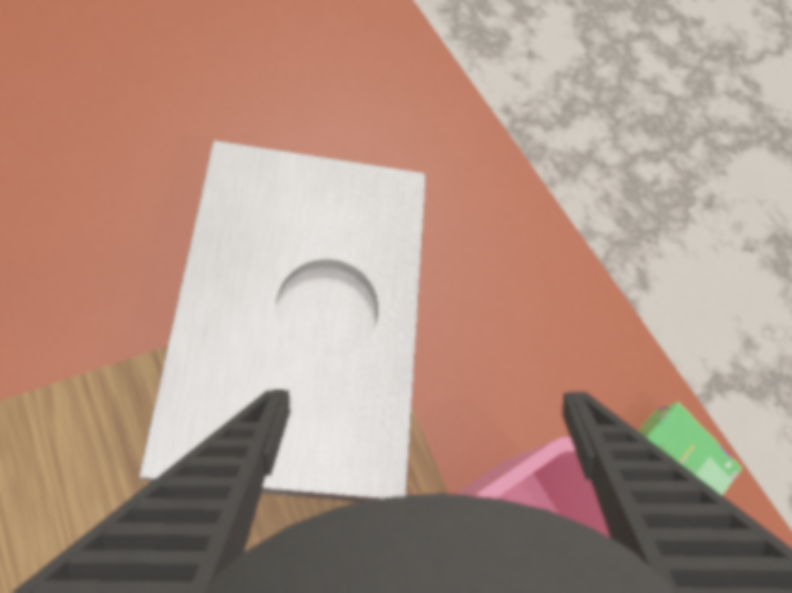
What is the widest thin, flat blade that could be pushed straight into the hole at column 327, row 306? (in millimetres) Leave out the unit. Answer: 54
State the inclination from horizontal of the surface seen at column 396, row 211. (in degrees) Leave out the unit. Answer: 0
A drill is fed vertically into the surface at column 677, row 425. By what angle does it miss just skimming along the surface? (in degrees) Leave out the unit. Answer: 89
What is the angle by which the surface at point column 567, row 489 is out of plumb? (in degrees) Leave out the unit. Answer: 0
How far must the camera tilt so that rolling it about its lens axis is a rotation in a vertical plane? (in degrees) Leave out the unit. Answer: 68
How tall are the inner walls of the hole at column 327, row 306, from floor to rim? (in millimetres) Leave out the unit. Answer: 13
